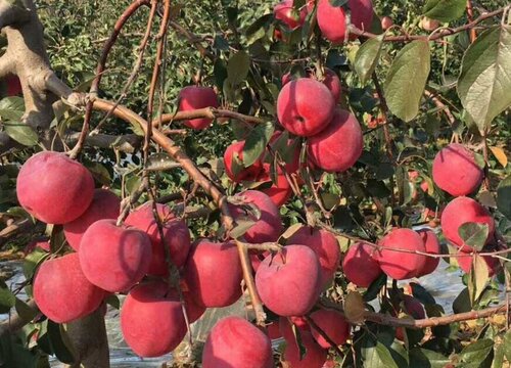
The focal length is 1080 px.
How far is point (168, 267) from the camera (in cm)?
112.1
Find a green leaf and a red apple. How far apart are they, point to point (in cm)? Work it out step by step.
Green leaf: pixel (408, 80), depth ≈ 113.1 cm
Red apple: pixel (54, 187), depth ≈ 112.8 cm
Gap in the image plane ≈ 38.5 cm
Depth gap = 113.1 - 112.8 = 0.3 cm
Total distance = √(gap in the image plane² + depth gap²) = √(38.5² + 0.3²) = 38.5 cm
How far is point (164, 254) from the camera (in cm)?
112.4
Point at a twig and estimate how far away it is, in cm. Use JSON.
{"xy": [250, 283], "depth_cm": 105.2}
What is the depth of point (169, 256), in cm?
110.4
